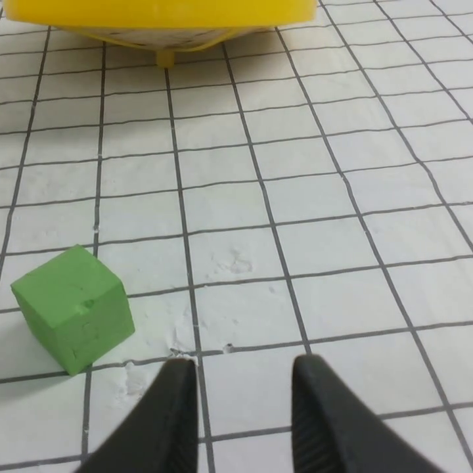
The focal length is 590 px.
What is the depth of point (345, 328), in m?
0.265
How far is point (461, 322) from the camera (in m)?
0.264
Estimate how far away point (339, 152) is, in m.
0.360
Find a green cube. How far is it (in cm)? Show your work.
Pixel: (69, 294)
Endpoints: (46, 263), (107, 351)
Apparent span = √((107 - 46)² + (351 - 263)²) = 107 px
Actual span ≈ 4.6 cm
Depth = focal length × actual span / apparent span = 590 × 4.6 / 107 = 25.4 cm
